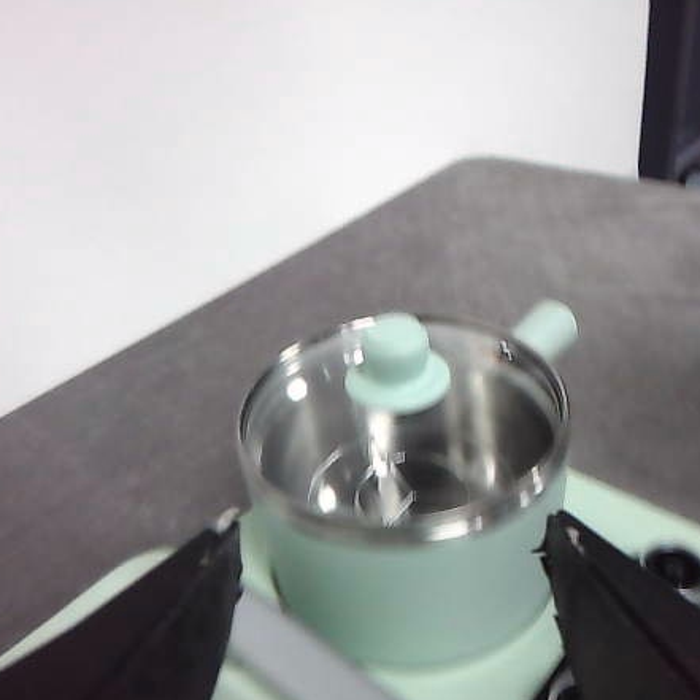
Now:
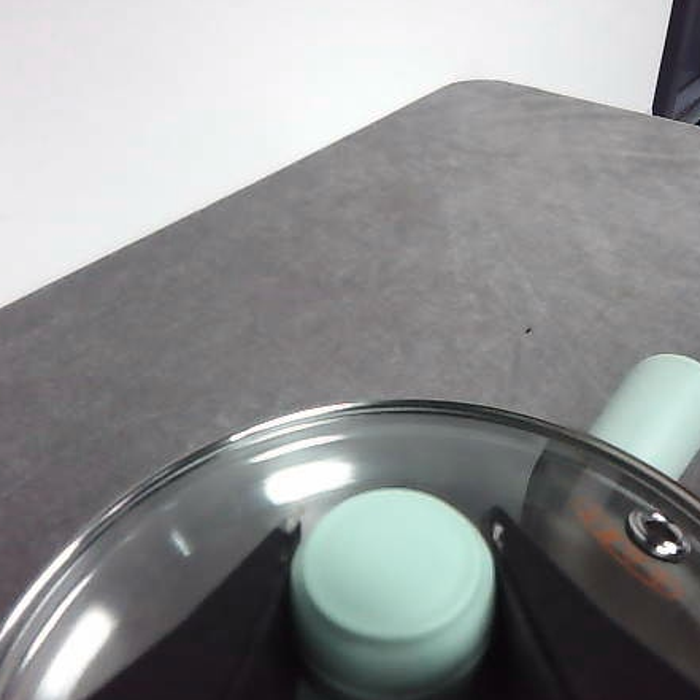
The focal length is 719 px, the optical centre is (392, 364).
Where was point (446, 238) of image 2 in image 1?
[449, 270]
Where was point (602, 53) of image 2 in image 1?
[581, 126]
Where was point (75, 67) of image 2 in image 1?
[200, 174]
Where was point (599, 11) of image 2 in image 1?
[574, 96]
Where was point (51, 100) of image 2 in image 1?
[186, 196]
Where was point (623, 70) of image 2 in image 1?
[602, 138]
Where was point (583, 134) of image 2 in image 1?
[552, 192]
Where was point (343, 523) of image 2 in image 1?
[372, 329]
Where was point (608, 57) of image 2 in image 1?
[588, 129]
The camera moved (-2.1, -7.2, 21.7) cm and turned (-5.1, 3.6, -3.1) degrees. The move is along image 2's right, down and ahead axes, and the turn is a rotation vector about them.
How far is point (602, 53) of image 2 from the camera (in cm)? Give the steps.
In image 1: (581, 126)
Lens distortion: small
Corrected for the turn = (581, 126) rotated by (5.1, -3.6, 3.1) degrees = (553, 67)
Disparity in x = 553 - 602 = -49 px
Pixels from centre = 553 - 392 = 161 px
Depth = (focal length × move right - pixels from centre × move ahead) / disparity = (719 × (-2.1) - 161 × 21.7) / (-49) = (-1509.9 - 3493.7) / (-49) = -5003.6 / (-49) = 102.1 cm
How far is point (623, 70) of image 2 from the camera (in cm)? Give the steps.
In image 1: (602, 138)
Lens distortion: small
Corrected for the turn = (602, 138) rotated by (5.1, -3.6, 3.1) degrees = (573, 81)
Disparity in x = 573 - 623 = -50 px
Pixels from centre = 573 - 392 = 181 px
Depth = (focal length × move right - pixels from centre × move ahead) / disparity = (719 × (-2.1) - 181 × 21.7) / (-50) = (-1509.9 - 3927.7) / (-50) = -5437.6 / (-50) = 108.8 cm
